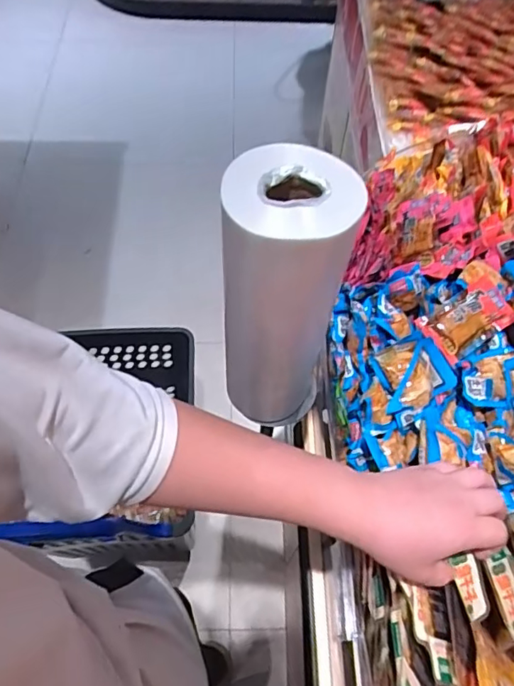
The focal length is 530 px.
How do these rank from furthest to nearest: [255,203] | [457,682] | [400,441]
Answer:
1. [400,441]
2. [457,682]
3. [255,203]

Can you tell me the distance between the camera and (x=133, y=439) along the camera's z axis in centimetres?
36.6

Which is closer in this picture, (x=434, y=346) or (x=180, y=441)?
(x=180, y=441)

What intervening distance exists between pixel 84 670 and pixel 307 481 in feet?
0.633

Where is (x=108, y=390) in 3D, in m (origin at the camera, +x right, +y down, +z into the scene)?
(-0.099, 0.032, 0.356)

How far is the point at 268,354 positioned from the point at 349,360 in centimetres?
17.0

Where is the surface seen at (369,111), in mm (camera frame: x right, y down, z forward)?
(221, -453, 1048)

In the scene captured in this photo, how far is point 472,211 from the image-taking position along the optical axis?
2.349ft

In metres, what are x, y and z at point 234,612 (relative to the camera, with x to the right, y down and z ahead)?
(-0.057, 0.688, 1.365)

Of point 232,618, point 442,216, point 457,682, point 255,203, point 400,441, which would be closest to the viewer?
point 255,203

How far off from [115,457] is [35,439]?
6.1cm

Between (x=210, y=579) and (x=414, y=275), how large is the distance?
1.054 metres

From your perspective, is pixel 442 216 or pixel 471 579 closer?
pixel 471 579

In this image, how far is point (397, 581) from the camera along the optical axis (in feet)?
1.564

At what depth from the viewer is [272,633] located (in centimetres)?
134.2

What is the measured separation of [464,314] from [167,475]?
1.361ft

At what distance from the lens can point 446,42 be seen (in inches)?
42.46

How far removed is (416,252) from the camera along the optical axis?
68.9 centimetres

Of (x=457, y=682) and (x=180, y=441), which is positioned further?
(x=457, y=682)

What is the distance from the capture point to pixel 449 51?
1.063 m

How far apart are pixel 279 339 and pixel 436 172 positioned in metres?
0.511

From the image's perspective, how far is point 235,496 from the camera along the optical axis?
1.315 ft

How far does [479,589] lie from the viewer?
45.5cm
